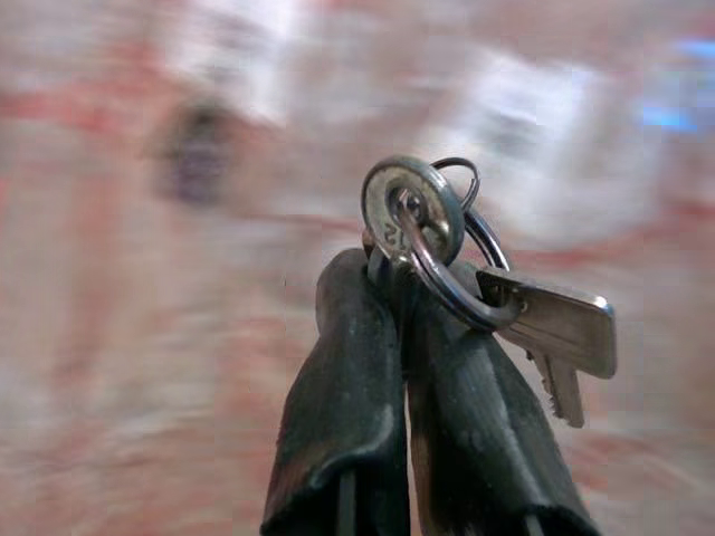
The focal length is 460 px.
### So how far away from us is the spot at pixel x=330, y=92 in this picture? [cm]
Approximately 33.7 centimeters.

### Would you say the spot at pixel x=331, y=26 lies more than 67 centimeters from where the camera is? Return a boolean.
False

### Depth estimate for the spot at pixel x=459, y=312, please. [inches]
Approximately 2.9 inches.

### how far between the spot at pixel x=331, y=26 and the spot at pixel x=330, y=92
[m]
Approximately 0.047 meters.

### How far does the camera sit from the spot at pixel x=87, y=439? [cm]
Approximately 44.8 centimeters.

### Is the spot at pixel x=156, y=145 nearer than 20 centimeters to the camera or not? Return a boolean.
False

